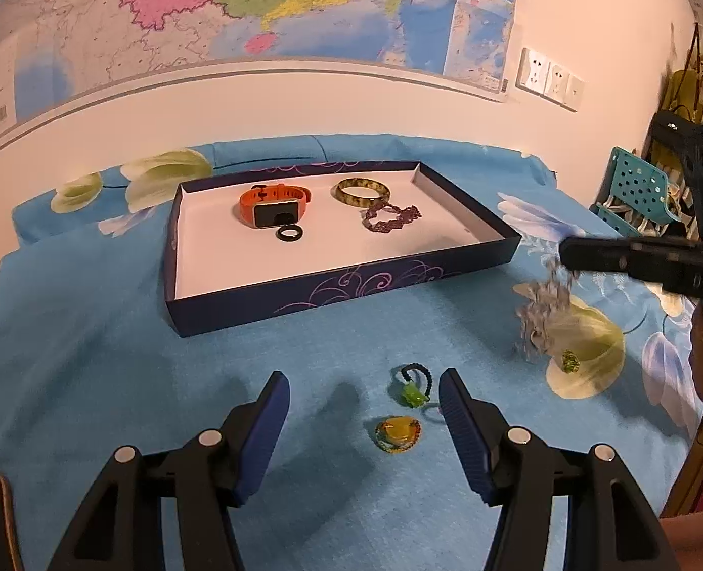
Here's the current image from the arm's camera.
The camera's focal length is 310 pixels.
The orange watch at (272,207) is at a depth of 26.2 cm.
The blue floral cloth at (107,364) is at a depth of 14.8 cm.
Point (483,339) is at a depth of 20.1 cm.
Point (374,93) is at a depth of 38.1 cm.
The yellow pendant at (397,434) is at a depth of 13.8 cm.
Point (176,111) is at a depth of 29.5 cm.
